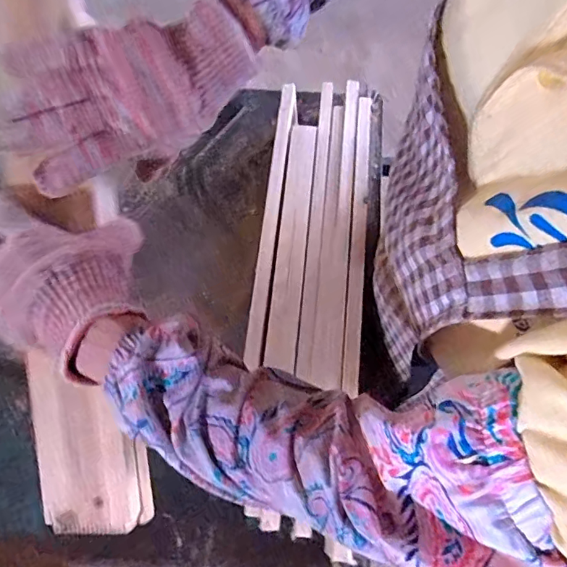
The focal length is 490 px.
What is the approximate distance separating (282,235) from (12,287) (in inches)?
10.63

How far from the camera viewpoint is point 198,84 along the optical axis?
1.210ft

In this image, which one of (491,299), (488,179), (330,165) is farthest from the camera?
(330,165)

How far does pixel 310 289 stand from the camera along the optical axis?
1.665ft

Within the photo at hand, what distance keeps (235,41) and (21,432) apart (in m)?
0.452

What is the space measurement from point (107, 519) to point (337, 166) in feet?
1.374

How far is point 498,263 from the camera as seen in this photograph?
21.1 cm

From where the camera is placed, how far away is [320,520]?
10.77 inches

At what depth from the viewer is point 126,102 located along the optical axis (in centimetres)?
35.4

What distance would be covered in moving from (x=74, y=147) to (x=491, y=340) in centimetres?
30.6

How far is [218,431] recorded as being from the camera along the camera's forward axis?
0.293 metres

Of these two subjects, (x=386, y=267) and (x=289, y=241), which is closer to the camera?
(x=386, y=267)

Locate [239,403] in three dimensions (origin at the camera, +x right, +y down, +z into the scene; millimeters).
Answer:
(-26, 71, 291)

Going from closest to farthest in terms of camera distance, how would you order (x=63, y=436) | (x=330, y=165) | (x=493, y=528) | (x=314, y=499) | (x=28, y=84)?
(x=493, y=528) < (x=314, y=499) < (x=28, y=84) < (x=63, y=436) < (x=330, y=165)

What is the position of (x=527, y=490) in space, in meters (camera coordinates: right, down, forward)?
(0.095, 0.081, 0.188)

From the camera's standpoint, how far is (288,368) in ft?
1.531

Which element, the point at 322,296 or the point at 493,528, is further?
the point at 322,296

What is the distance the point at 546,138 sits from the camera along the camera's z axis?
0.658ft

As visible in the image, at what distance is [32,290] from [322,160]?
1.160 feet

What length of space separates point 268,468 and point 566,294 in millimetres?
184

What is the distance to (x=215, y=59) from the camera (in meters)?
0.367

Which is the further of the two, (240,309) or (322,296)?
(240,309)

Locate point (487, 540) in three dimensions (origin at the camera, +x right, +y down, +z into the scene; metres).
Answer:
(0.084, 0.106, 0.199)
